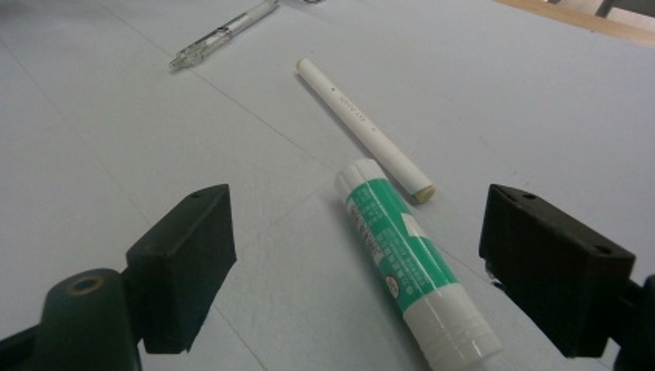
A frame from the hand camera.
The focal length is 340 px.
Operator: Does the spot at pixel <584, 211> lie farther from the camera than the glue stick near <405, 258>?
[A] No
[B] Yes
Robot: B
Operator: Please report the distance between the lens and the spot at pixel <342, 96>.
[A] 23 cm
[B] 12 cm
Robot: A
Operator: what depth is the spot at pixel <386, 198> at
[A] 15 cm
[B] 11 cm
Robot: A
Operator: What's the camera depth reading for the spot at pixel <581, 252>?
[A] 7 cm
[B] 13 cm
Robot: A
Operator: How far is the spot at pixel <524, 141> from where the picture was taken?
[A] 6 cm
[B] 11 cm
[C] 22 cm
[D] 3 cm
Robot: C
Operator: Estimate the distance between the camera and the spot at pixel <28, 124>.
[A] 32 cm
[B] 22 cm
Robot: B
